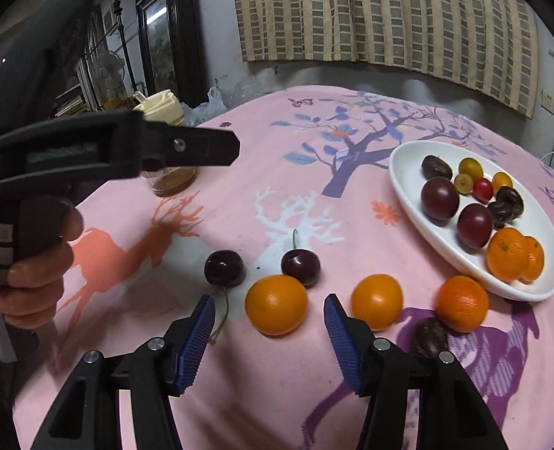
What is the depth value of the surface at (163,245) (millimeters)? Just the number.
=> 208
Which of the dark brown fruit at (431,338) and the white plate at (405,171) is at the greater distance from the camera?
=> white plate
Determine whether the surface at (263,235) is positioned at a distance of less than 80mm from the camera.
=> nope
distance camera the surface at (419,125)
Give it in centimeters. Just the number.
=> 37.5
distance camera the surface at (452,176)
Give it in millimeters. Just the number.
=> 244
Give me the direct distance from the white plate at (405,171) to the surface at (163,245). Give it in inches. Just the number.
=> 10.8
